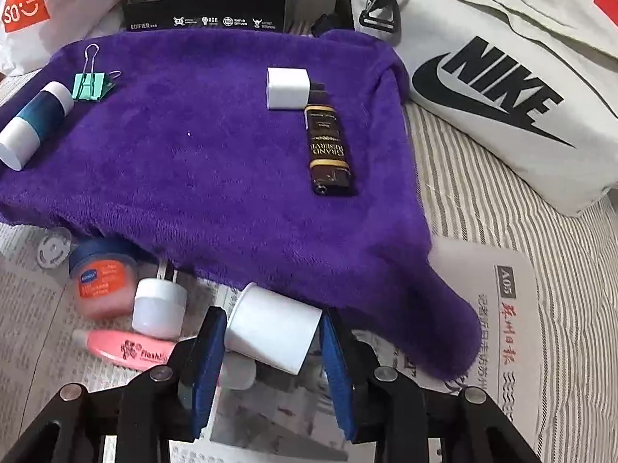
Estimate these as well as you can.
- How do the white cylinder seen at x=270, y=327 and the purple towel seen at x=182, y=164 compare, which is closer to the camera?
- The white cylinder.
- Does a 2 in opening suffice to grasp the white cylinder seen at x=270, y=327 across its width? (yes/no)
- Yes.
